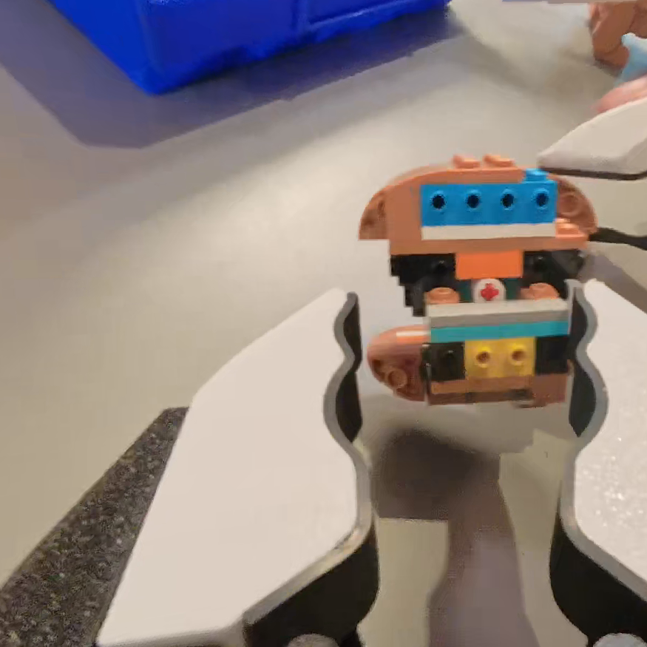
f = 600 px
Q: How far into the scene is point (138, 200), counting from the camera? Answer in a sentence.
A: Point (138, 200) sits about 22.9 centimeters away.
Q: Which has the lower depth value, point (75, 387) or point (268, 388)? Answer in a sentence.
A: Point (268, 388) sits closer.
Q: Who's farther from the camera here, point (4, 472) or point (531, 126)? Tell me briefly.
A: Probably point (531, 126).
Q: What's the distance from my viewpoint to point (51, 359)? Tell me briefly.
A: About 19.2 centimeters from the camera.
